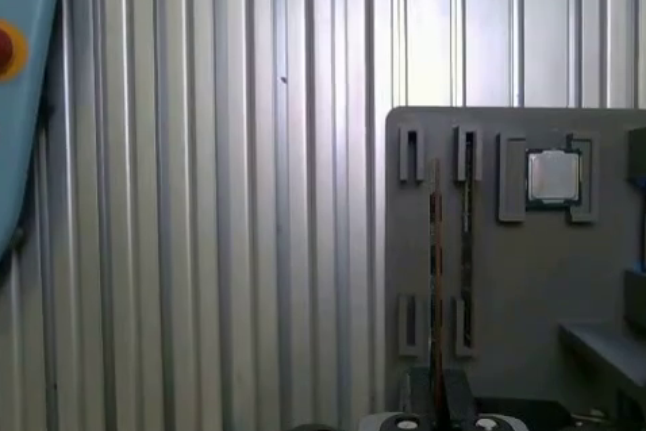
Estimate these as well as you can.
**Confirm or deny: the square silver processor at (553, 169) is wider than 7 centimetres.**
No

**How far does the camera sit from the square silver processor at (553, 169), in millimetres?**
336

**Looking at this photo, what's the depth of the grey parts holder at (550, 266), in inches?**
13.7

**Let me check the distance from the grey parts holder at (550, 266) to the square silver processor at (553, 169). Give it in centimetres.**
6.4

